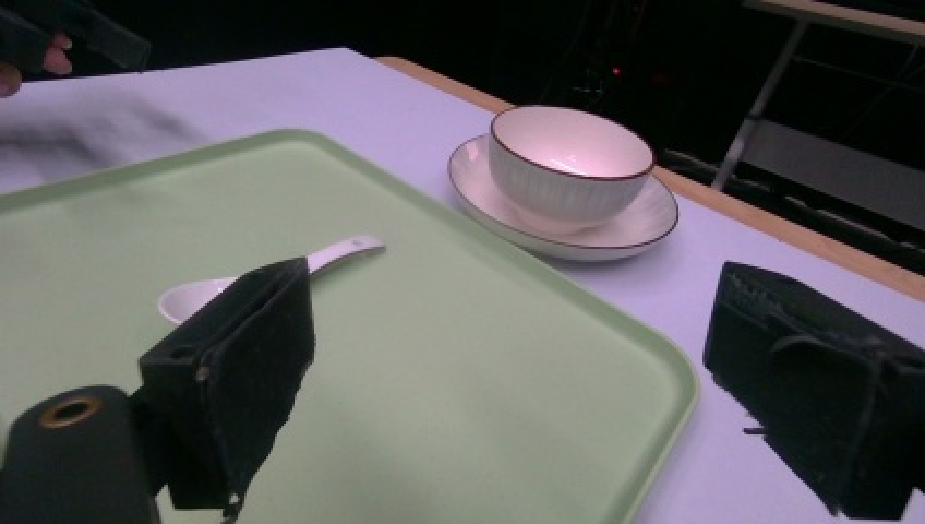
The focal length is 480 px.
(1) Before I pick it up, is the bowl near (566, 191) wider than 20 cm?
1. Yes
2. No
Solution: 2
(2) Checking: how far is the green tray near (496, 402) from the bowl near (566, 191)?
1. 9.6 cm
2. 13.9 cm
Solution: 2
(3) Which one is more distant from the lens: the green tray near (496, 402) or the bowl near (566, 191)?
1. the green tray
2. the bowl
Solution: 2
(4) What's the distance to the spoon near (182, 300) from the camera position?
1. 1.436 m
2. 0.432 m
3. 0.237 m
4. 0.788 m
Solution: 3
